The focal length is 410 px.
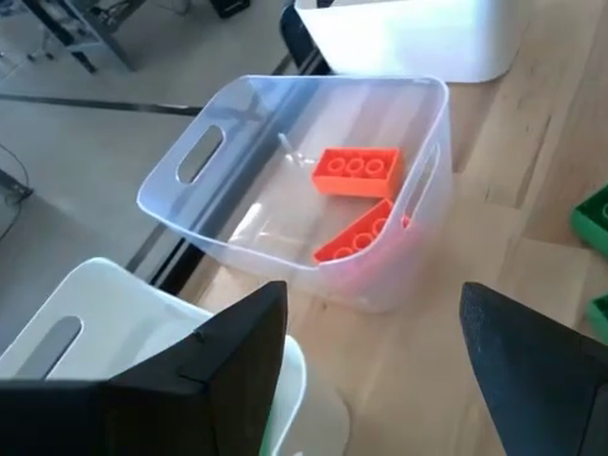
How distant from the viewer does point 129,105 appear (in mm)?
2917

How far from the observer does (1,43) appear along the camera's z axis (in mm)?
4267

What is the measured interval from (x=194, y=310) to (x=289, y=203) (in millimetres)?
136

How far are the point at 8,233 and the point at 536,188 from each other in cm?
290.6

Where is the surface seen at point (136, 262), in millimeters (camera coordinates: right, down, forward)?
(-728, 153, 1867)

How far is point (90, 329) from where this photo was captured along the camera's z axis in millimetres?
295

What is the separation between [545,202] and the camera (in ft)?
0.83

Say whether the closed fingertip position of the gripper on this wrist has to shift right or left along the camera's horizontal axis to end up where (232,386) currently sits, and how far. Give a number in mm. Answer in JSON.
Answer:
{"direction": "left", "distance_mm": 32}

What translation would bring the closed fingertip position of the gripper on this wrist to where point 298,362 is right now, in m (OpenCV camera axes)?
(-0.023, 0.038, 0.069)

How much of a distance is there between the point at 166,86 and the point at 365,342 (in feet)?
9.66

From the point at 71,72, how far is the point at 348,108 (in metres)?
4.16

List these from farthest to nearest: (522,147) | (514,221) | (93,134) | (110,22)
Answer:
(110,22) > (93,134) > (522,147) > (514,221)

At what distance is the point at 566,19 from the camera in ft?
1.12

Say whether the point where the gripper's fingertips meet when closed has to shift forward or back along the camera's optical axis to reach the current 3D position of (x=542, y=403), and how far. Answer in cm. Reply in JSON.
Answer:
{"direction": "back", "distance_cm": 4.1}

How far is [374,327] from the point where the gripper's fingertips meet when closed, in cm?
15.5

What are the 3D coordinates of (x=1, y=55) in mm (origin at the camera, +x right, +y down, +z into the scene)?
(-2893, -1665, 4235)

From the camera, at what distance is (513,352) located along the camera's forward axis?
0.249ft

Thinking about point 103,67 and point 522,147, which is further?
point 103,67

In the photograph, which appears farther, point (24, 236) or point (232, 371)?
point (24, 236)

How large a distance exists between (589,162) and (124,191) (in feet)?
7.59

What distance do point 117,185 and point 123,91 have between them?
3.596 ft

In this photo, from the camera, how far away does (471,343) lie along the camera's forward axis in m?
0.10

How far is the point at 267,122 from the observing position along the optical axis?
378 millimetres

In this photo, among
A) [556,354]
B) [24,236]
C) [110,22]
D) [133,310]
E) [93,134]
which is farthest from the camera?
[110,22]

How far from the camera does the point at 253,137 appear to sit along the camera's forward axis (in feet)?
1.23

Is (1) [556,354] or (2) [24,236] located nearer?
(1) [556,354]

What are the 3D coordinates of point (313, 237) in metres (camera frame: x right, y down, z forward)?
(0.008, 0.007, 0.320)
